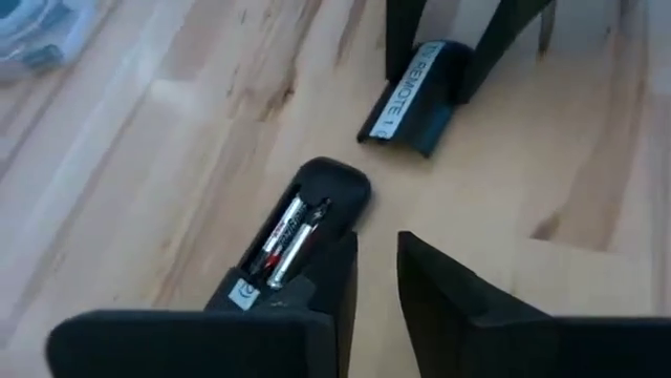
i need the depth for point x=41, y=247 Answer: 0.230 m
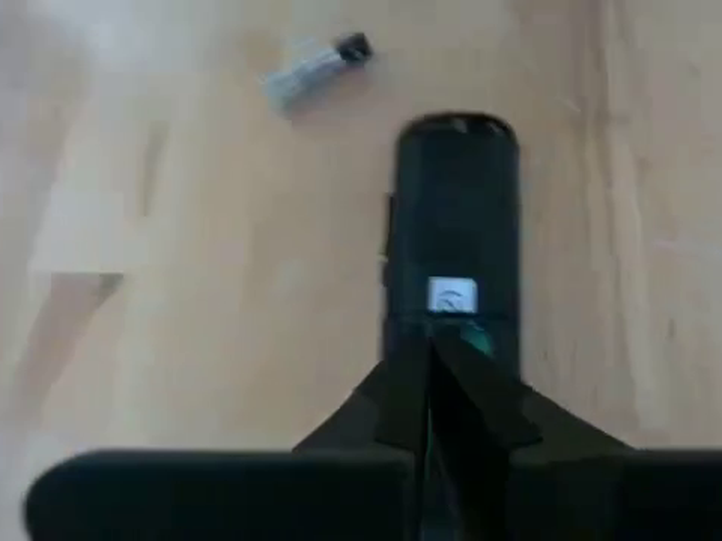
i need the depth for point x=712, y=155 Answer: 0.149 m
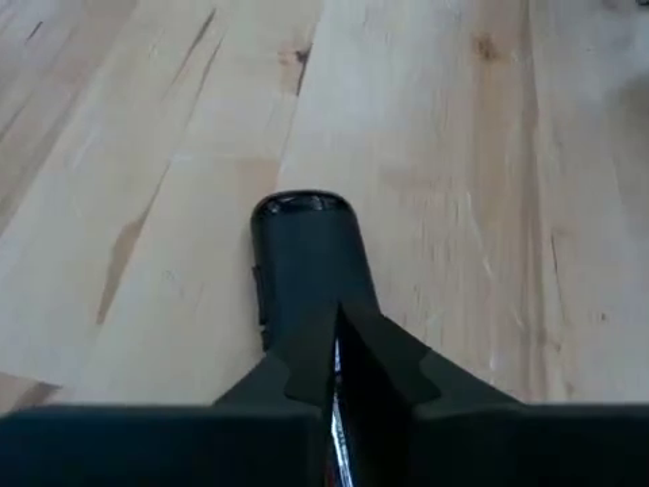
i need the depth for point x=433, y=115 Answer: 0.225 m
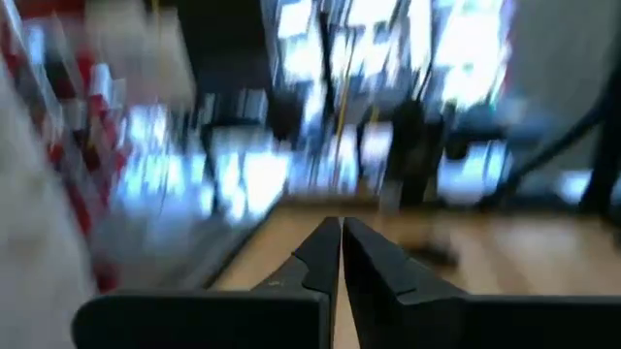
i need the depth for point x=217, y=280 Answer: 0.546 m
